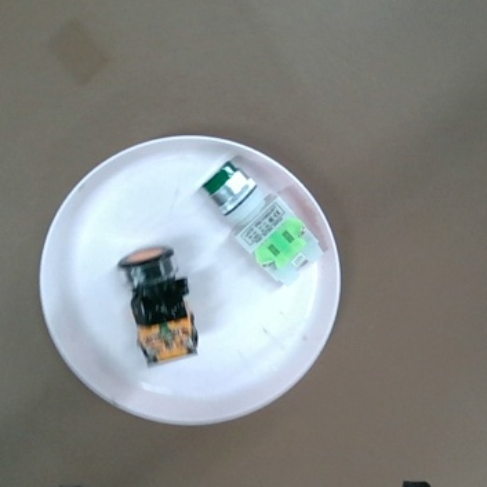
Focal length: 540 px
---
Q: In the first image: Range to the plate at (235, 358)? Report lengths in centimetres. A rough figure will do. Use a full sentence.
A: The estimated depth of the plate at (235, 358) from the camera is 37 cm.
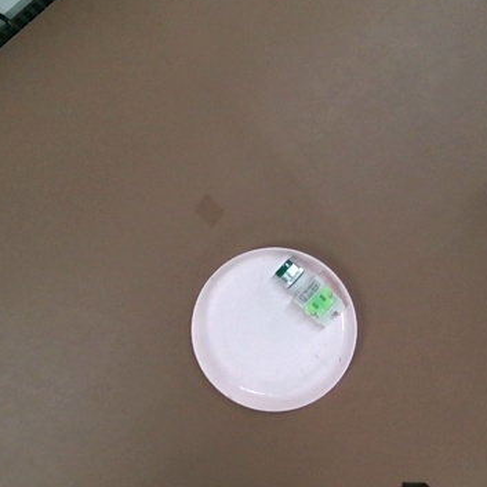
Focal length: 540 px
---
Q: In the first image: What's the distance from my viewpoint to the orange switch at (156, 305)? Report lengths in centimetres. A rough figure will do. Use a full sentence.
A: The orange switch at (156, 305) sits 32 cm from the camera.
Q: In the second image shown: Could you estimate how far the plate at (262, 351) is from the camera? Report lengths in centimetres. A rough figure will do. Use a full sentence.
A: From where the picture was taken, the plate at (262, 351) is about 61 cm away.
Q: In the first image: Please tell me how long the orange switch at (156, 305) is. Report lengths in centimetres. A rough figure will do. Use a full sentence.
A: Measured along its longest side, the orange switch at (156, 305) is about 7 cm.
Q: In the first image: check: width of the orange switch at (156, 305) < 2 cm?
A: No.
